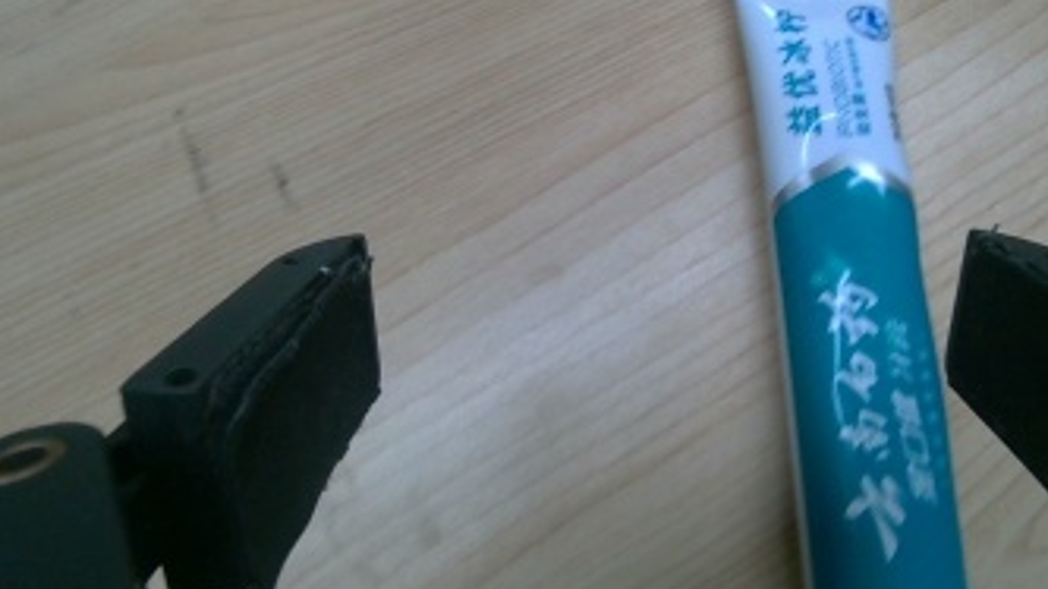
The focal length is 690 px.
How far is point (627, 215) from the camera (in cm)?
18.1
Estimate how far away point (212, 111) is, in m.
0.199
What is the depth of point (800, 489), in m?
0.145
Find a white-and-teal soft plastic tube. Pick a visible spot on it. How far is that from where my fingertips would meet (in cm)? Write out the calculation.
Where the fingertips would meet: pixel (650, 272), depth ≈ 11.4 cm
White-and-teal soft plastic tube: pixel (882, 533), depth ≈ 13.2 cm
Ahead = object depth - fingertip depth = 13.2 - 11.4 = 1.8 cm
Right of the fingertips ≈ 4.7 cm
Down from the fingertips ≈ 5.2 cm
Total distance = sqrt(ahead^2 + right^2 + down^2) = sqrt(1.8^2 + 4.7^2 + 5.2^2) = 7.2 cm
